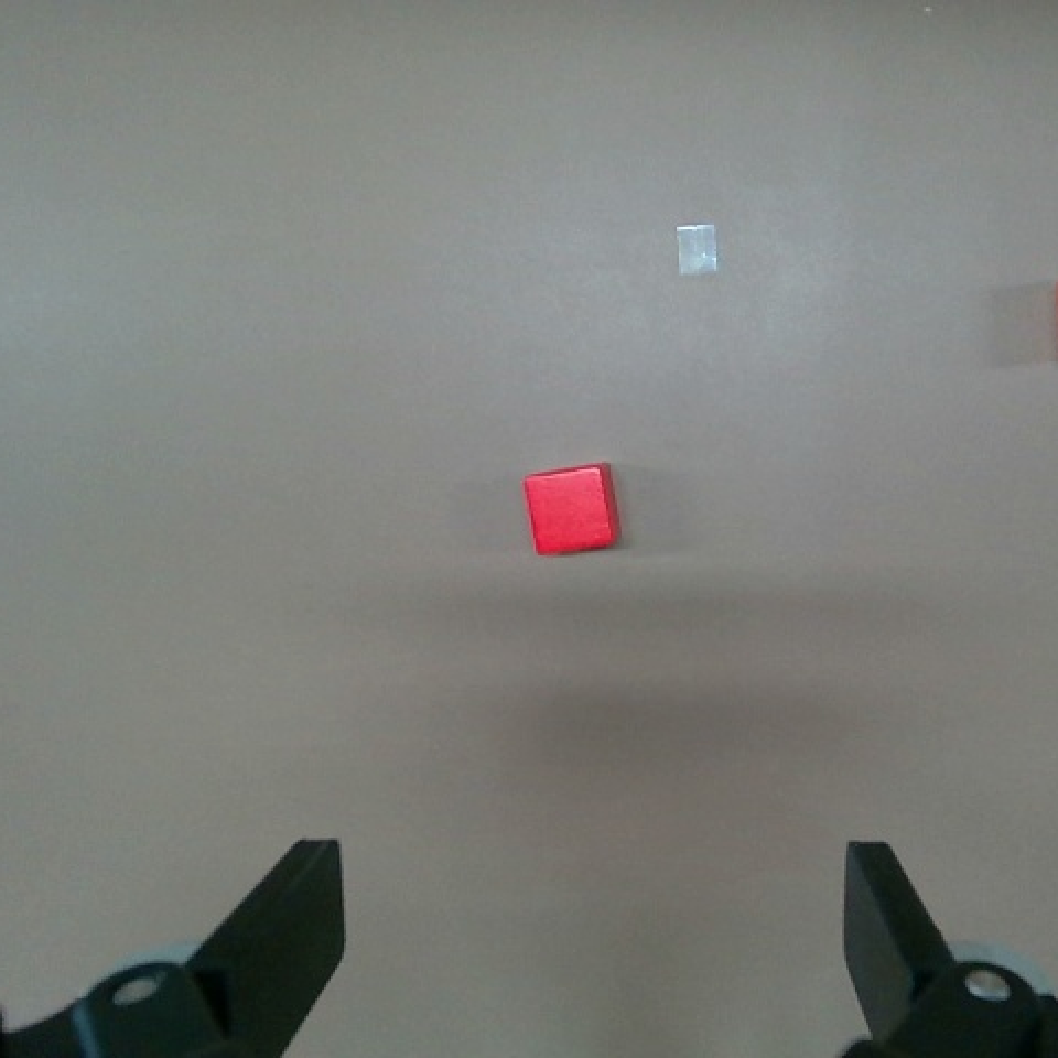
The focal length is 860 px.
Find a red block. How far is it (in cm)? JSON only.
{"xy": [571, 508], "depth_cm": 52.9}
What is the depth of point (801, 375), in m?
0.550
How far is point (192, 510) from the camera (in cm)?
58.5
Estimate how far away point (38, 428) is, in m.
0.582
